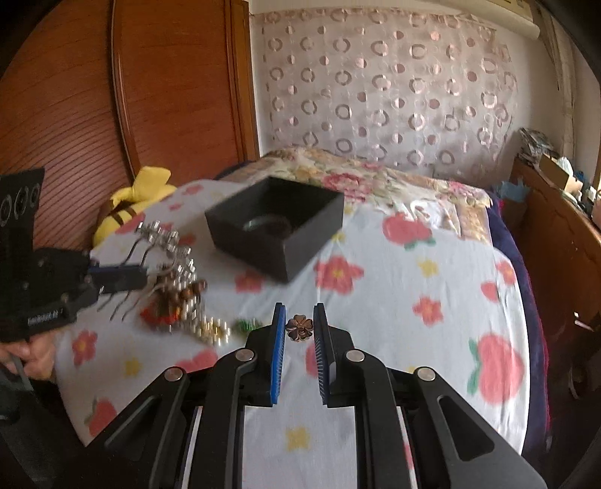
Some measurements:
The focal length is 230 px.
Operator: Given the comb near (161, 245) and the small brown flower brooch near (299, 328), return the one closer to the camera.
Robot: The small brown flower brooch is in front.
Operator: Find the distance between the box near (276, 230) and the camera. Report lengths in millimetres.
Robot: 310 millimetres or so.
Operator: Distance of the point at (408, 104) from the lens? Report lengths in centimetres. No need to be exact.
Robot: Somewhere near 144 centimetres.
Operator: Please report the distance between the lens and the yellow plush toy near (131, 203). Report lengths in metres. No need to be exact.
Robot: The yellow plush toy near (131, 203) sits about 0.64 metres away.
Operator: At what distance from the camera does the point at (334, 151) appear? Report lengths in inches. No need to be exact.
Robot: Its depth is about 79 inches.
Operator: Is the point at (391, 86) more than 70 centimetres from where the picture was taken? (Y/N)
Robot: Y
